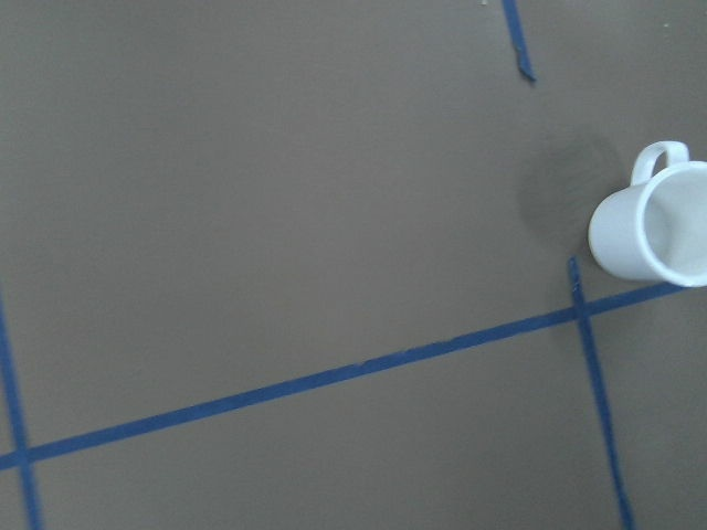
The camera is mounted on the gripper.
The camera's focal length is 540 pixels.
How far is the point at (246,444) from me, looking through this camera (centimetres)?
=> The distance between the lens and the point at (246,444) is 37.8 centimetres.
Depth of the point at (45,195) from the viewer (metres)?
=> The point at (45,195) lies at roughly 0.364 metres from the camera.
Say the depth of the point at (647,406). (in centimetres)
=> The range from the camera to the point at (647,406) is 38.7 centimetres.
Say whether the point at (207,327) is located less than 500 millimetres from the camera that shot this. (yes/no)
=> yes
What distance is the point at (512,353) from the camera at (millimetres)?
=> Measured from the camera, the point at (512,353) is 382 millimetres away.
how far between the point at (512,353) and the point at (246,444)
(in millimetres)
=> As the crow flies, the point at (512,353) to the point at (246,444) is 197 millimetres.
